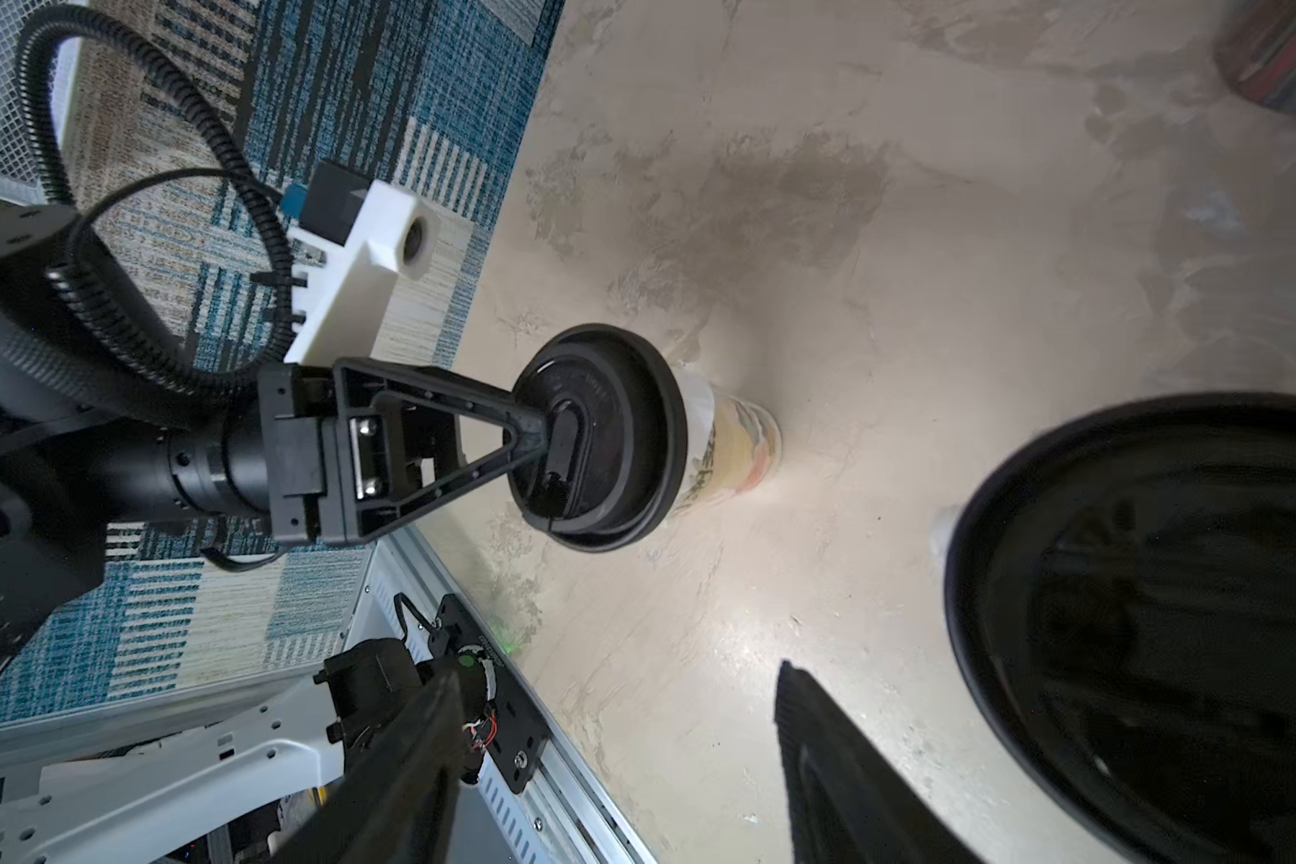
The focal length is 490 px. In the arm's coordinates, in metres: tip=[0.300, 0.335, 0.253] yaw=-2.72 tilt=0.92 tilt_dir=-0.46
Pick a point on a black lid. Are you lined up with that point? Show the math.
Black lid: pixel (596, 493)
Going straight down, the gripper lands at: (897, 595)
Error right in the image: about -0.064 m
Error up in the image: about 0.045 m
Image right, in the arm's axes = (cos(yaw), sin(yaw)) = (cos(-2.72), sin(-2.72)) = (-0.912, -0.409)
Image up, in the arm's axes = (-sin(yaw), cos(yaw)) = (0.409, -0.912)
Move = error right * image right + error up * image up = -0.064 * (-0.912, -0.409) + 0.045 * (0.409, -0.912) = (0.077, -0.015) m
Target = tip + move = (0.300, 0.335) + (0.077, -0.015) = (0.377, 0.320) m
Length of the move = sqrt(0.077^2 + (-0.015)^2) = 0.078 m
Lined up (within 0.02 m)? 0.078 >= 0.02, so no
